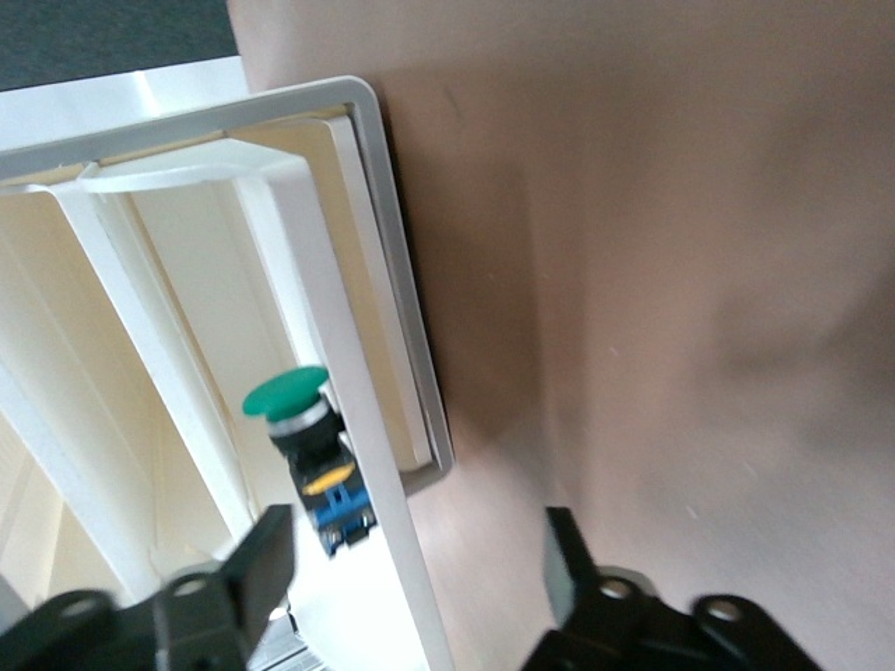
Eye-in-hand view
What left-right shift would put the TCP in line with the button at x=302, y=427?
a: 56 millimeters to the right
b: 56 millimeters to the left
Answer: b
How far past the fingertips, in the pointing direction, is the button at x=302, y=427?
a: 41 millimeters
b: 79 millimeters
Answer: b
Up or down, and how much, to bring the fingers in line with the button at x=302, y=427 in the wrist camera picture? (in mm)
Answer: 17 millimeters up
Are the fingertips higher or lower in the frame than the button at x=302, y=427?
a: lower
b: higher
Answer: a
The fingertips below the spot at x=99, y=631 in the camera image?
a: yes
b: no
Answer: b
